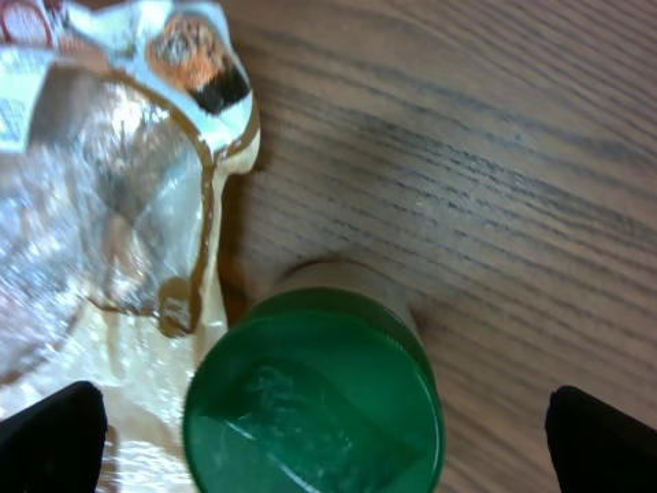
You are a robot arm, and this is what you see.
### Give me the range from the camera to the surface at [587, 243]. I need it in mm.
About 178 mm from the camera.

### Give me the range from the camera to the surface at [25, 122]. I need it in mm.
About 156 mm from the camera.

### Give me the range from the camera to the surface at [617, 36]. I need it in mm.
About 170 mm from the camera.

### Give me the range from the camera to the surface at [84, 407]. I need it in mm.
About 87 mm from the camera.

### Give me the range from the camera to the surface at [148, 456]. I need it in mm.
About 175 mm from the camera.

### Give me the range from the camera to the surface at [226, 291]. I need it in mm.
About 195 mm from the camera.

